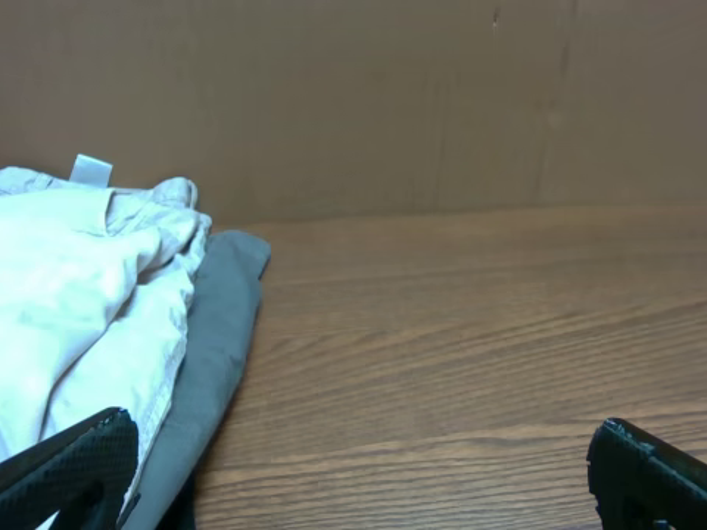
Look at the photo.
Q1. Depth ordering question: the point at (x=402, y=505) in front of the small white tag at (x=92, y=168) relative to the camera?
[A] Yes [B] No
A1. A

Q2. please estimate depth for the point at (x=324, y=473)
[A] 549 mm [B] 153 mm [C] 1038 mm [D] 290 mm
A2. D

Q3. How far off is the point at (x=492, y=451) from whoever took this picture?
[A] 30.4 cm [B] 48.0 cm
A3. A

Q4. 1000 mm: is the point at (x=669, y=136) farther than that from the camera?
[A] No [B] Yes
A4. A

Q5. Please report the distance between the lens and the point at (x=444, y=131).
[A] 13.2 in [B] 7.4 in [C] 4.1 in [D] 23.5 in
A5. D

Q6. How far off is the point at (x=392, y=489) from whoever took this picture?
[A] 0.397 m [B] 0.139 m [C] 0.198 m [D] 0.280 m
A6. D

